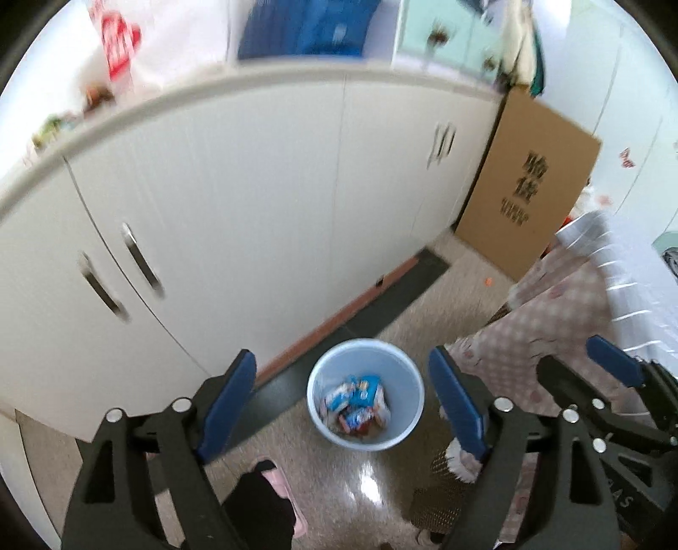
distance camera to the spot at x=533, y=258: 38 inches
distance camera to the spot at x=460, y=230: 48 inches
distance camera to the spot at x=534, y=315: 11 inches
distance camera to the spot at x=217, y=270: 15 inches
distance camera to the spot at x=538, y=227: 35 inches
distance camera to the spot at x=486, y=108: 26 inches
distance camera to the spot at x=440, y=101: 19 inches
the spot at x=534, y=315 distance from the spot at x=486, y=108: 32 inches
